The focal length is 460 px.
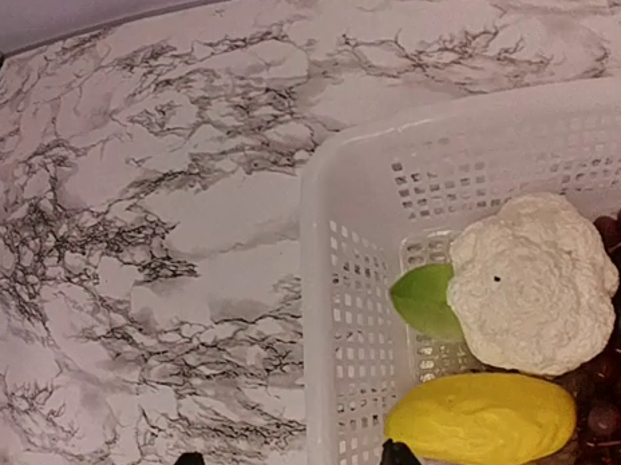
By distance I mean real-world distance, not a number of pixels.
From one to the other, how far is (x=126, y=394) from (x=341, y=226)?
0.872 feet

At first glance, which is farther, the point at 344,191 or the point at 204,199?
the point at 204,199

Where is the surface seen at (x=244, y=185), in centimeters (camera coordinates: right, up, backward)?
(-5.9, 4.2, -40.6)

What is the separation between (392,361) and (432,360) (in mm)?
37

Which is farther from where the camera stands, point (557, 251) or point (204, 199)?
point (204, 199)

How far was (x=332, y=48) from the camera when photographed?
1.378 feet

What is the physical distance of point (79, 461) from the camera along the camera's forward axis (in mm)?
378

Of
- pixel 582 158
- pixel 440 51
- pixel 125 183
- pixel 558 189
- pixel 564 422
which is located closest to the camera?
pixel 564 422

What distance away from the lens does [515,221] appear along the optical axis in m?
0.26

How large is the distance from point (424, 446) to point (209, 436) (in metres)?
0.19

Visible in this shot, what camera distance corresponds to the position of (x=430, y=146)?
26.3 centimetres

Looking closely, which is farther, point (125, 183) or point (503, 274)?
point (125, 183)

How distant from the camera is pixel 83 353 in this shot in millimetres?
412

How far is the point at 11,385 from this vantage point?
0.44 metres

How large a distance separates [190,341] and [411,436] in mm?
209

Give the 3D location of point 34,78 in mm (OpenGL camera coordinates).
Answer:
(-426, 243, -600)

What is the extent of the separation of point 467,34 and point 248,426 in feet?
1.27

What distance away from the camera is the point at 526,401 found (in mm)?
233

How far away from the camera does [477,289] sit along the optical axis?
10.13 inches

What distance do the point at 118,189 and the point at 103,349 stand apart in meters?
0.17

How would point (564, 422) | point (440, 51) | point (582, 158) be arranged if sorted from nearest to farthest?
point (564, 422)
point (582, 158)
point (440, 51)

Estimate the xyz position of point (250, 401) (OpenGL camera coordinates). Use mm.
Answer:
(-46, -133, -345)

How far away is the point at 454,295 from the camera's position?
0.878 feet
